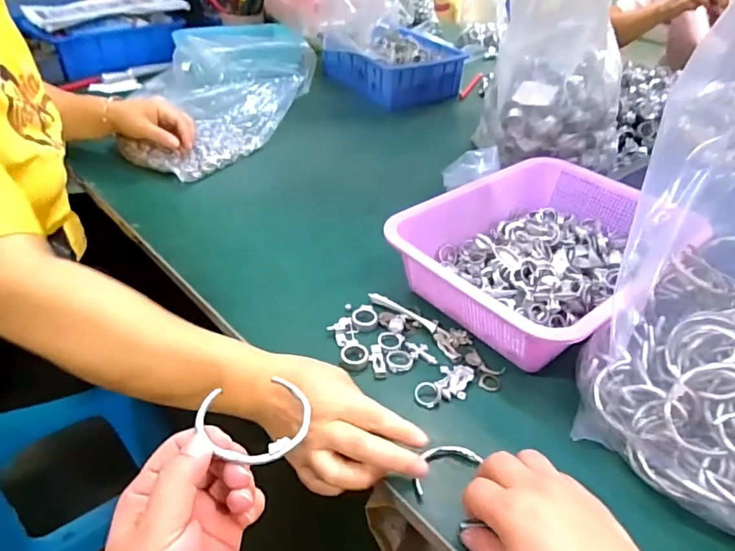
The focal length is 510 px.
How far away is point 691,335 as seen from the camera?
0.388m

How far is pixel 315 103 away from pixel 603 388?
789mm

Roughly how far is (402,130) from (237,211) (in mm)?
374

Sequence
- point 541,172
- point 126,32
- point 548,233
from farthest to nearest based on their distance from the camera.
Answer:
1. point 126,32
2. point 541,172
3. point 548,233

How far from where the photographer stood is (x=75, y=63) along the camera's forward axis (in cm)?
104.8

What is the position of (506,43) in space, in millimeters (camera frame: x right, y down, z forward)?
(182, -304, 660)

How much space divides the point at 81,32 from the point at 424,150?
76.4cm

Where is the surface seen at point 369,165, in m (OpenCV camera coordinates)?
(0.004, -0.175, 0.809)

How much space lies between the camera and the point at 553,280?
496 mm

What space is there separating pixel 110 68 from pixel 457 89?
74.1cm

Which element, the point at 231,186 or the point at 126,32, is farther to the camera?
the point at 126,32

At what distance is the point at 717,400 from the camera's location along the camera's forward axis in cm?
36.1

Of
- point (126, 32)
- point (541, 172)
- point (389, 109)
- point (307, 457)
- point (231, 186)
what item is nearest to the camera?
point (307, 457)

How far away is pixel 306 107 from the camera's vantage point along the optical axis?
97.3 centimetres

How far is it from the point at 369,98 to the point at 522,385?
0.735 meters

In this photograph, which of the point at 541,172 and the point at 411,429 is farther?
the point at 541,172

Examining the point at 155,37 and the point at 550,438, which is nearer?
the point at 550,438

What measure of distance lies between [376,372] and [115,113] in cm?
54.4

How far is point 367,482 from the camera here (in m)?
0.354

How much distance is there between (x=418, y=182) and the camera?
0.794m

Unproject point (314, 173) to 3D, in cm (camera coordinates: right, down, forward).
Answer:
(-8.1, -15.7, 77.8)

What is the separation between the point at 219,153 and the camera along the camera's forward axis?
2.523ft

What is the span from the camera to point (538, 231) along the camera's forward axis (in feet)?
1.883
